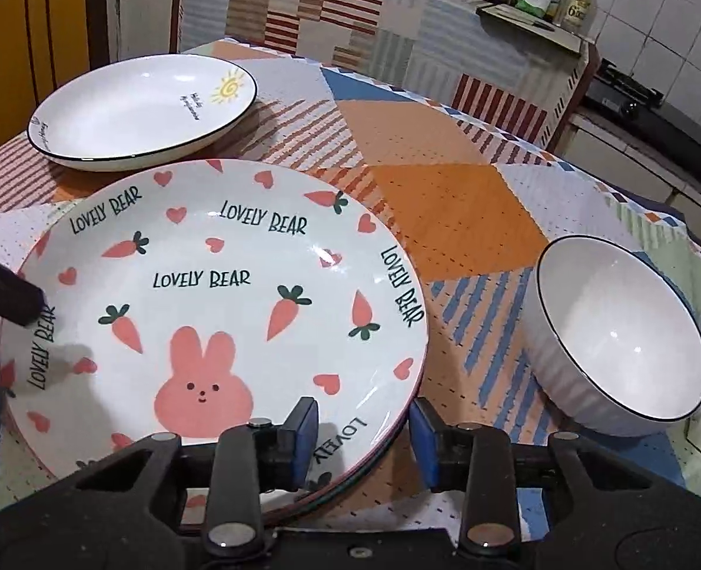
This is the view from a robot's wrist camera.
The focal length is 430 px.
Input: Is the surface at <274, 344> less than 7.6 centimetres away from where the picture was taken? Write 1 for yes and 0 for no.
Output: 0
Input: What's the camera's distance to the surface at <255, 287>? Say it as you would aloud.
Output: Twenty-one centimetres
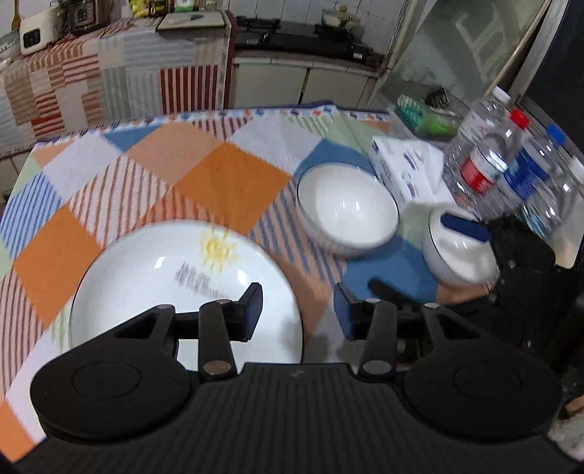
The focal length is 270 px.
Input: Is the surface at <150, 173> less than 50 centimetres away from where the picture was taken? Write 1 for yes and 0 for no.
Output: 1
Input: What's the camera's distance to the surface at <333, 47>? Say it as you would aloud.
Output: One hundred nine centimetres
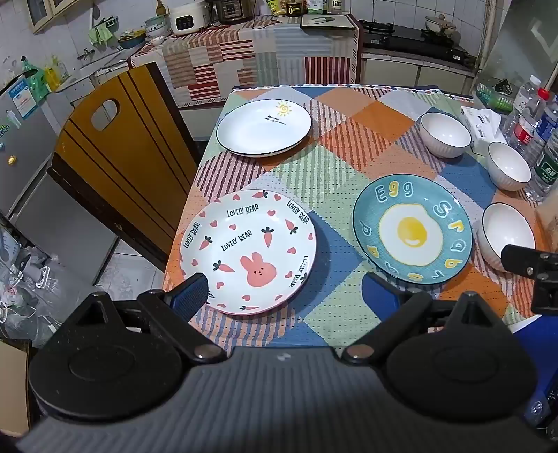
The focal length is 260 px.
Input: Is the surface at <292, 186> less than 90 centimetres away from where the picture was taken? Write 1 for yes and 0 for no.
Output: 1
Input: What's the camera's distance to the surface at <149, 138>? Say it as you would aloud.
Output: Sixty-one centimetres
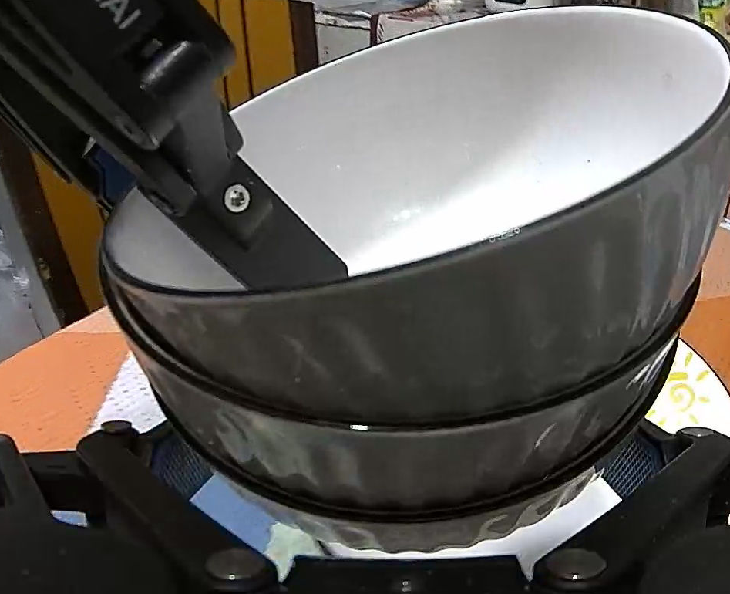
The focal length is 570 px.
Input: Is the surface at <98, 472> less than 14 centimetres away from where the picture was taken? Write 1 for yes and 0 for no.
Output: 1
Input: What's the camera's distance to the surface at <12, 269>? Say it as you would aloud.
Output: One hundred twenty-three centimetres
